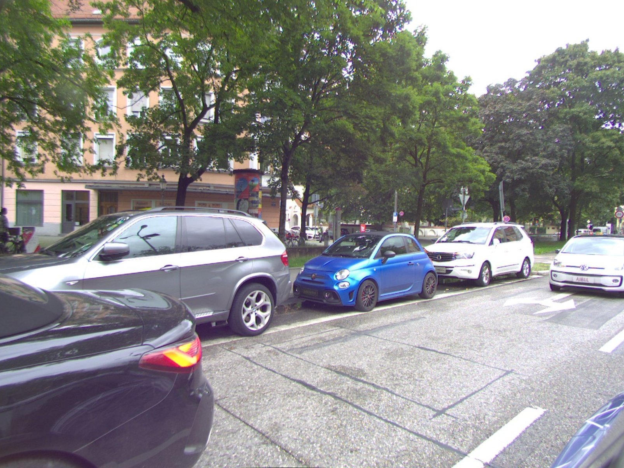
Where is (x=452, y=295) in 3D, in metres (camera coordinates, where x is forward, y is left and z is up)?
(9.26, -3.25, -1.37)

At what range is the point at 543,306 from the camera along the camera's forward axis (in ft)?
26.5

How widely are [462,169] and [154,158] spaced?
1581cm

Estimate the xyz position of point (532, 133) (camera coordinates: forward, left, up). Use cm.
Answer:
(2983, -1631, 719)

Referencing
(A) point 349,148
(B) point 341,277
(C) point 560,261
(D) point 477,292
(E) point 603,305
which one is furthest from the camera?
(A) point 349,148

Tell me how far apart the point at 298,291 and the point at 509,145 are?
28353mm

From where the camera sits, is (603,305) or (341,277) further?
(603,305)

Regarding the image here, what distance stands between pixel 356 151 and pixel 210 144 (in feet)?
15.8

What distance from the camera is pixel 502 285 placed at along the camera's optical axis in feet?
36.5

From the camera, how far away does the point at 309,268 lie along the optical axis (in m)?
7.78

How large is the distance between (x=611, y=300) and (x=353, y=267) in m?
6.19

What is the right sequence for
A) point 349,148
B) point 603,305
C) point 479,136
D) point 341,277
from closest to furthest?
point 341,277 → point 603,305 → point 349,148 → point 479,136

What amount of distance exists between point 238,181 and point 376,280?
41.1 feet

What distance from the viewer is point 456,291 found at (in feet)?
32.5

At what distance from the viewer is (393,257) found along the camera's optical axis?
801cm

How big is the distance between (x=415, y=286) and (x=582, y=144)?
3093 centimetres

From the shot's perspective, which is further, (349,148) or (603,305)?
(349,148)

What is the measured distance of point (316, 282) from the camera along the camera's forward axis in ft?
24.3

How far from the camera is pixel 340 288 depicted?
708cm

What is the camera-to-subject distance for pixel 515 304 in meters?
8.37

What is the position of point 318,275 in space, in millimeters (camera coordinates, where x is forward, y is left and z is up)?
(7424, -111, -757)

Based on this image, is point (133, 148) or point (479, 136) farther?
point (479, 136)

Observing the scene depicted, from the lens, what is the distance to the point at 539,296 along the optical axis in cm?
931
